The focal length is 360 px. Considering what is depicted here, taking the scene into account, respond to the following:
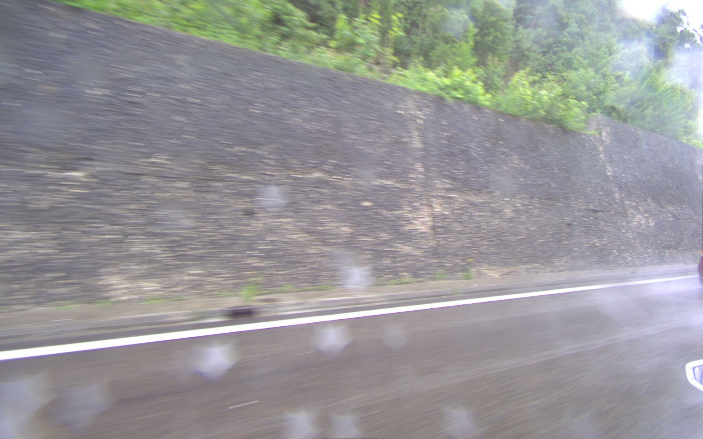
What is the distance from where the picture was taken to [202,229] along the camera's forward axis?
21.5 feet

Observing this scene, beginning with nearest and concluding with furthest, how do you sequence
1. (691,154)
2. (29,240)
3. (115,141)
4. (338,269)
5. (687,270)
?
(29,240)
(115,141)
(338,269)
(687,270)
(691,154)

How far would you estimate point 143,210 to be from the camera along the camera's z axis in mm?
6184

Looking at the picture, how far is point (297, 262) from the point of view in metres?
7.25

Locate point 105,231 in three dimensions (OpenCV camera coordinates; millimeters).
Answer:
(-4032, 150, 5850)

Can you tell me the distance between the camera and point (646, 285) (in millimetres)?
8850

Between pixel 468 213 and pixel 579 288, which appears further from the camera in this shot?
pixel 468 213

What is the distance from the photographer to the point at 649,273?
30.0 feet

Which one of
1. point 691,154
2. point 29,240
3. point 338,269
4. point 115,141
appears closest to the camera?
point 29,240

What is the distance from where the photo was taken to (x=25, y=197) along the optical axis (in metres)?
5.48

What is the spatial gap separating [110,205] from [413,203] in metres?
6.35

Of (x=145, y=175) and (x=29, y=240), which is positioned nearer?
(x=29, y=240)

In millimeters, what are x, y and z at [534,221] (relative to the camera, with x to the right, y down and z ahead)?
(5681, -32, 11387)

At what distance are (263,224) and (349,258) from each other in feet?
6.37

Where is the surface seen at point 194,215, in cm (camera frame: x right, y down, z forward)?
(-289, -12, 654)

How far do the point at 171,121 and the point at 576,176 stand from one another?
43.9 feet

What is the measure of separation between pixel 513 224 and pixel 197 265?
28.6 ft

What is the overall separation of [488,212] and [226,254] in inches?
287

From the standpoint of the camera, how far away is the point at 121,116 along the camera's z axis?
640 cm

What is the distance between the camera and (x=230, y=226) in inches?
267

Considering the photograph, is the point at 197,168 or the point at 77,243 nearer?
the point at 77,243

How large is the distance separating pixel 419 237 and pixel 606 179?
10.4 m

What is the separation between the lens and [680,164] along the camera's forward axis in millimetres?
18938
